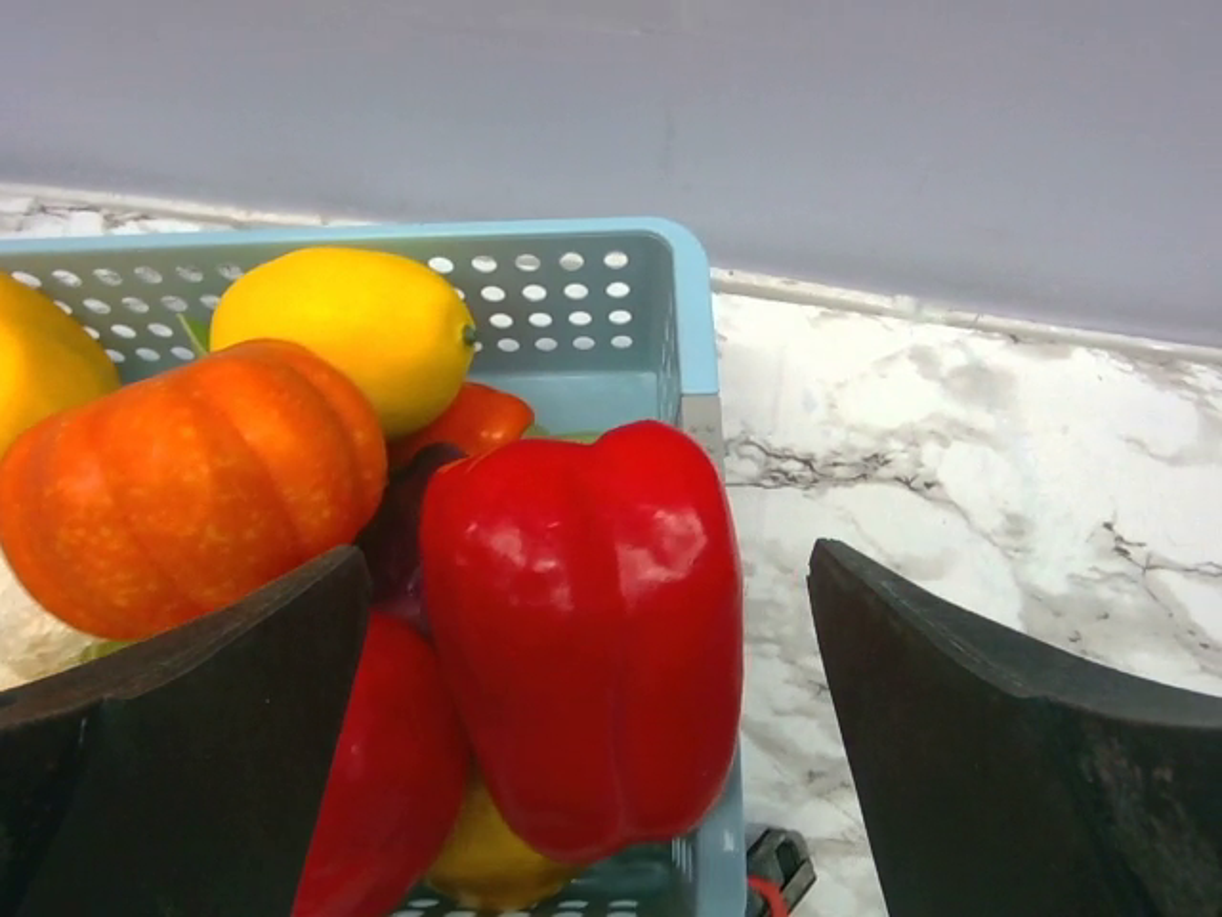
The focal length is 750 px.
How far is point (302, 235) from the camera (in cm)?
24.4
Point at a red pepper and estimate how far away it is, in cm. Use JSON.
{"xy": [583, 572], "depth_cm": 14.5}
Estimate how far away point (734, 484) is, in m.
0.29
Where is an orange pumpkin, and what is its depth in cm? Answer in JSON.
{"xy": [159, 501], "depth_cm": 14.5}
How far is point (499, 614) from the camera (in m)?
0.14
